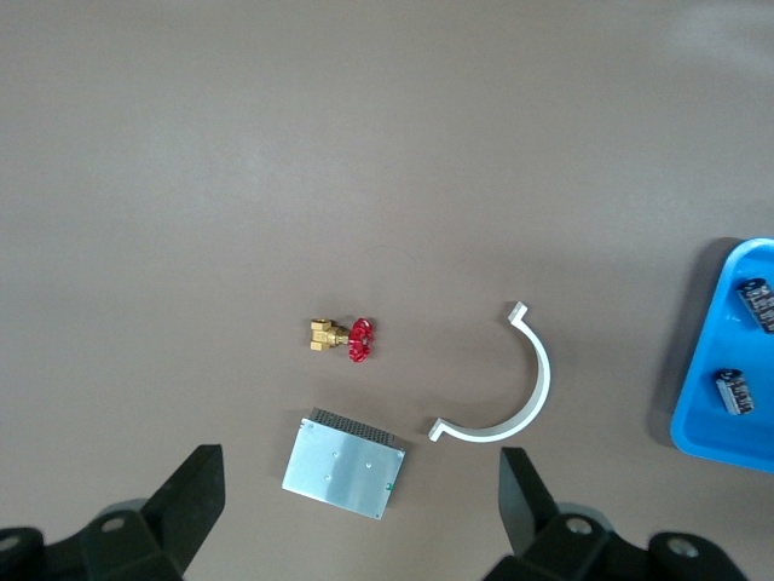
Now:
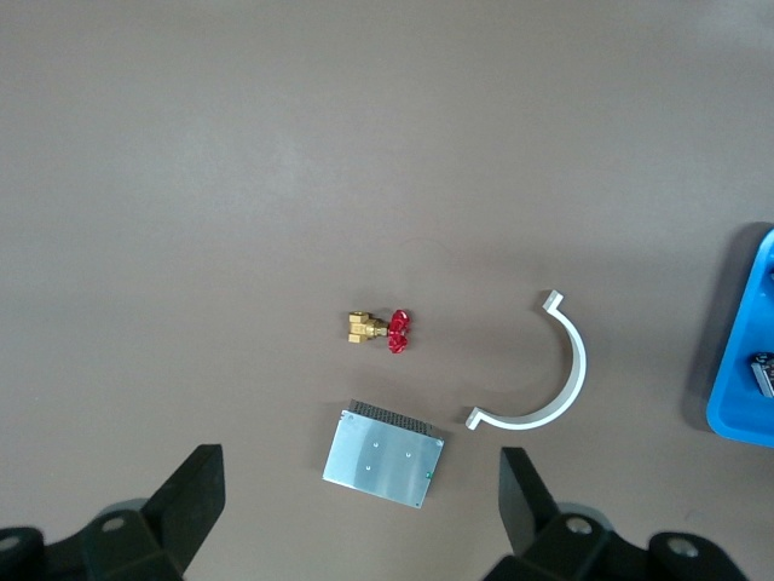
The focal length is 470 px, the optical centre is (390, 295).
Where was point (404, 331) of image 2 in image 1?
[366, 339]
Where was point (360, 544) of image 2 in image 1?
[321, 554]
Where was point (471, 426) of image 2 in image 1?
[433, 438]
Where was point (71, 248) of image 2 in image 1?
[31, 248]
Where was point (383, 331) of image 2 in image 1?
[345, 339]
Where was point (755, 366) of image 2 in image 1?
[720, 382]
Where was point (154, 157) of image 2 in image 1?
[116, 158]
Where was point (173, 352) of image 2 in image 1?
[134, 356]
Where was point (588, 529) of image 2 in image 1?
on the gripper
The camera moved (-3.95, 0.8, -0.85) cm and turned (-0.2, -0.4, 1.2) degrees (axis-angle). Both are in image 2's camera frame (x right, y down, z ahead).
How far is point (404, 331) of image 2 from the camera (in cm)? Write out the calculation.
Match in image 1: (366, 339)
Lens distortion: small
Without the rotation = (366, 339) rotated by (0.2, 0.4, -1.2) degrees = (370, 338)
Parallax in x = 370 − 404 = -34 px
Pixels from centre = 370 − 390 = -20 px
Depth = (focal length × move right − pixels from centre × move ahead) ÷ parallax = (470 × (-3.95) − (-20) × (-0.85)) ÷ (-34) = (-1856.5 − 17) ÷ (-34) = -1873.5 ÷ (-34) = 55.1 cm
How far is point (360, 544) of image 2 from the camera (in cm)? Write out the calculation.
Match in image 1: (321, 554)
Lens distortion: small
Without the rotation = (321, 554) rotated by (0.2, 0.4, -1.2) degrees = (330, 553)
Parallax in x = 330 − 360 = -30 px
Pixels from centre = 330 − 390 = -60 px
Depth = (focal length × move right − pixels from centre × move ahead) ÷ parallax = (470 × (-3.95) − (-60) × (-0.85)) ÷ (-30) = (-1856.5 − 51) ÷ (-30) = -1907.5 ÷ (-30) = 63.6 cm
